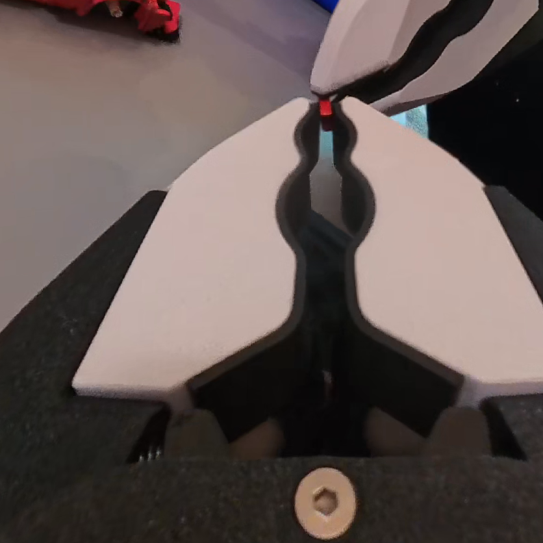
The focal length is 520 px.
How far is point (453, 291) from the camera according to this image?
76 mm

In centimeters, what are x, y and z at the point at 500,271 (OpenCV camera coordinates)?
(3.5, -0.1, 7.8)

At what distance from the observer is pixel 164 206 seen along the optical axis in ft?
0.313

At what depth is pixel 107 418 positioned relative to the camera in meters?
0.070

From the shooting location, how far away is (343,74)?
12.7cm

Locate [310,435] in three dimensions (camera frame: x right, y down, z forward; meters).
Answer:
(0.015, 0.049, 0.188)

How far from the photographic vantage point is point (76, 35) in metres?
0.221

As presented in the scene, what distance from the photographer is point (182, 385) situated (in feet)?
0.234

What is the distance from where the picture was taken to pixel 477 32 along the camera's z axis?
143 mm

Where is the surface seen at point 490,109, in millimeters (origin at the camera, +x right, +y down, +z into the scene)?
(141, -103, 307)

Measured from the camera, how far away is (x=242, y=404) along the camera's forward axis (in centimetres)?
7.7

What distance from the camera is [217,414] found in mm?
75
